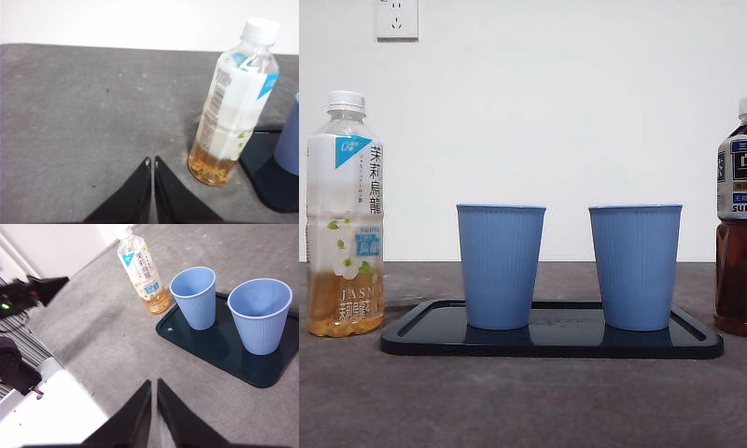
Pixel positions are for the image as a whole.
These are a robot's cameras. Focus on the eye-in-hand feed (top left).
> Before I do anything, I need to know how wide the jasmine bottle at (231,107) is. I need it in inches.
2.4 in.
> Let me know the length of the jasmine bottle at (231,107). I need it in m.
0.211 m.
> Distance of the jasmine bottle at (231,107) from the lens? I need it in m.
0.221 m.
